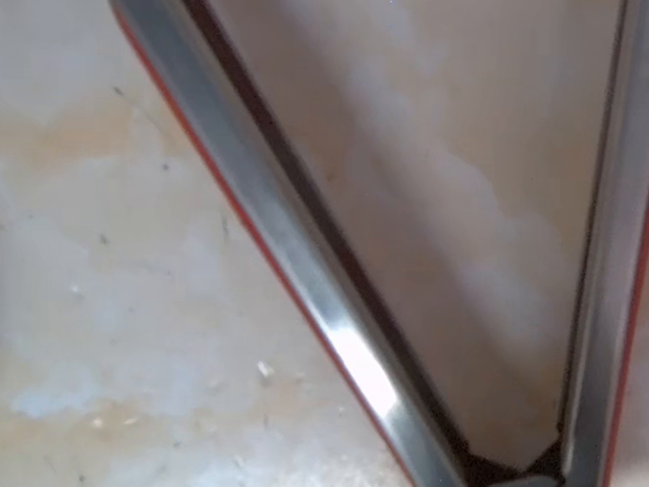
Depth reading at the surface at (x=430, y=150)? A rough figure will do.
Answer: 12 cm
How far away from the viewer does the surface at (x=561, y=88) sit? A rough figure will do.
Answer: 11 cm
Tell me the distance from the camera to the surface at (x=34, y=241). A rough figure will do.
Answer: 14 cm
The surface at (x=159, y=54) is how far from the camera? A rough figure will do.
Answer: 12 cm
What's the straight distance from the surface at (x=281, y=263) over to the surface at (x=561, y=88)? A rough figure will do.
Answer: 6 cm
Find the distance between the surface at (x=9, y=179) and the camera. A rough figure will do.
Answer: 14 cm
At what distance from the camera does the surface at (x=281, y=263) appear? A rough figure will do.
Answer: 12 cm
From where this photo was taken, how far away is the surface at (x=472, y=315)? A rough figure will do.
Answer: 12 cm
